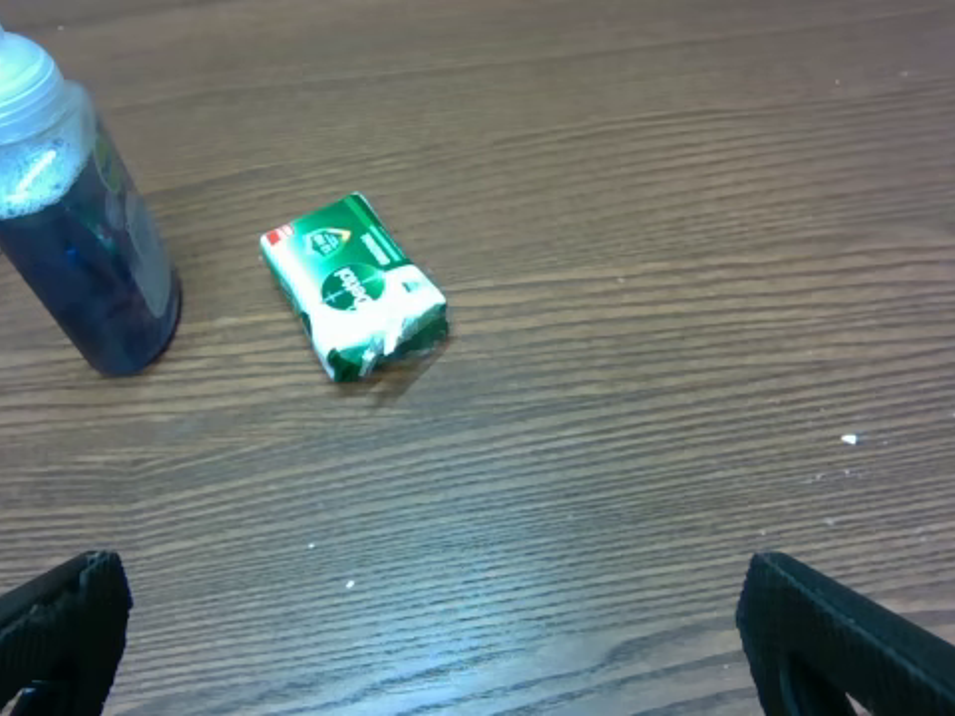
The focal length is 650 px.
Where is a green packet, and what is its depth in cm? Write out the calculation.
Position in the image: (371, 305)
Opposite edges: (301, 316), (407, 258)
Apparent size = √((407 - 301)² + (316 - 258)²) = 121 px
True size ≈ 5.2 cm
Depth = focal length · true size / apparent size = 650 · 5.2 / 121 = 27.9 cm
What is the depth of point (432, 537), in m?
0.230
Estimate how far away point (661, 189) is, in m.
0.340
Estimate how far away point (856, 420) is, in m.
0.246
